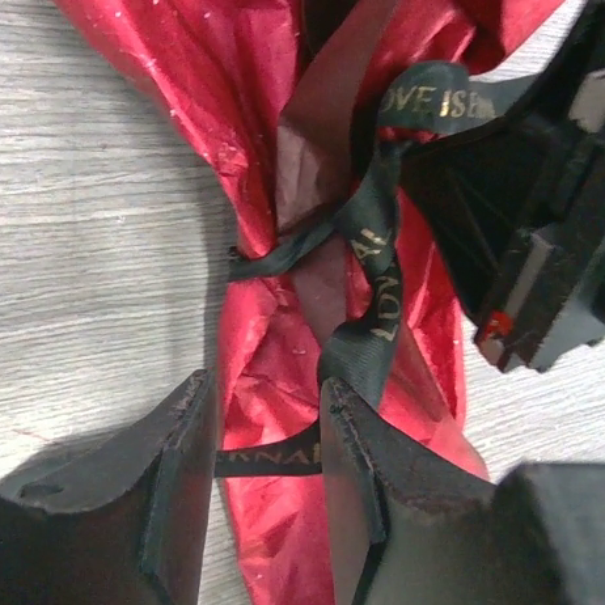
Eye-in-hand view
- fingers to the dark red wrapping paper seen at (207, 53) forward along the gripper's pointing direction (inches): 4.0
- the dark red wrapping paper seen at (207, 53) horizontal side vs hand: left
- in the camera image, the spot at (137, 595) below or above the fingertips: below
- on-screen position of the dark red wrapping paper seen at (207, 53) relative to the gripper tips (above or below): above
